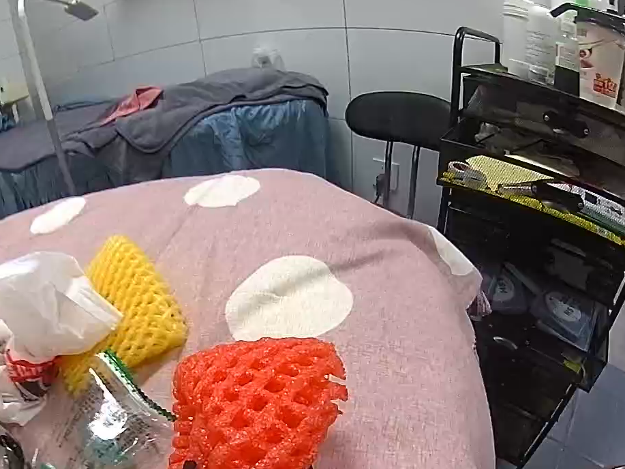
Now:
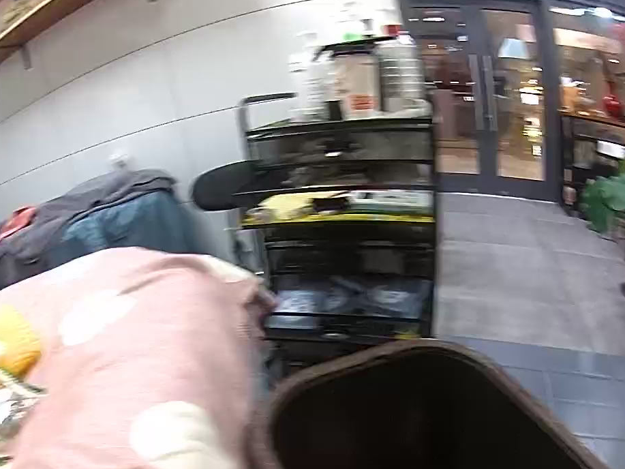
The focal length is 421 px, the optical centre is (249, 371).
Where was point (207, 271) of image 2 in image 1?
[433, 252]
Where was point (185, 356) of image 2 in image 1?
[463, 454]
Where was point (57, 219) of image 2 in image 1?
[188, 107]
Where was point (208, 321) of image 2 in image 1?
[467, 366]
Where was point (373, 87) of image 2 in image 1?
[618, 74]
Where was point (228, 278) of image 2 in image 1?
[456, 268]
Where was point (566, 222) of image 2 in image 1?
out of view
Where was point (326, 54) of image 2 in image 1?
[569, 14]
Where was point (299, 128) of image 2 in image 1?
[520, 84]
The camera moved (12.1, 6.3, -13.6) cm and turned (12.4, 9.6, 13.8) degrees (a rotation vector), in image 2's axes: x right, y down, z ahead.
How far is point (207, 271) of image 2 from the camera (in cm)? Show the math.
In image 1: (433, 252)
Lens distortion: too large to triangulate
Estimated depth ≈ 46.3 cm
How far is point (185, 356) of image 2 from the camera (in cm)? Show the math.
In image 1: (463, 454)
Lens distortion: too large to triangulate
Estimated depth ≈ 30.6 cm
